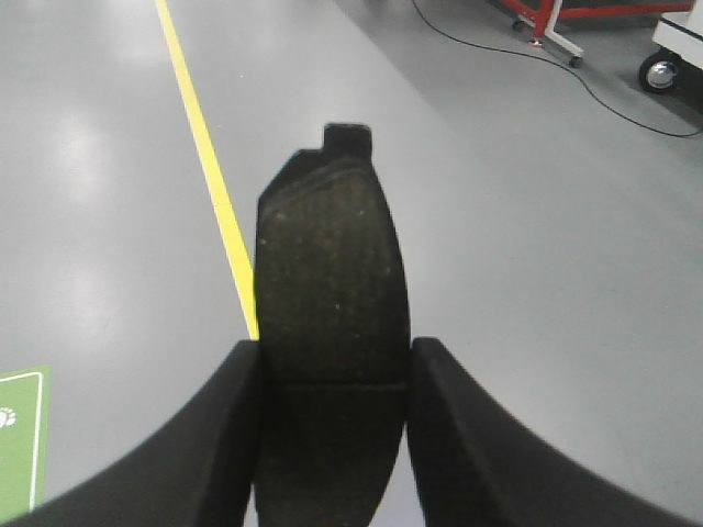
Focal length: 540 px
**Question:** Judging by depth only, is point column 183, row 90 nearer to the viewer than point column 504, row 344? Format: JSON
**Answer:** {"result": false}

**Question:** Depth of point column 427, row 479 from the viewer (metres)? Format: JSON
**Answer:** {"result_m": 0.11}

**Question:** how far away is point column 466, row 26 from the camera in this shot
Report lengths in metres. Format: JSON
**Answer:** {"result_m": 3.11}

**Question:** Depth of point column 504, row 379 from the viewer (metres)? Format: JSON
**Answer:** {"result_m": 1.29}

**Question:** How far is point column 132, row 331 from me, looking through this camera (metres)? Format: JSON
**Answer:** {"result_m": 1.32}

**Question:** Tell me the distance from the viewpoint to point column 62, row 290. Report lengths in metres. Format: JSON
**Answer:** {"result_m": 1.40}

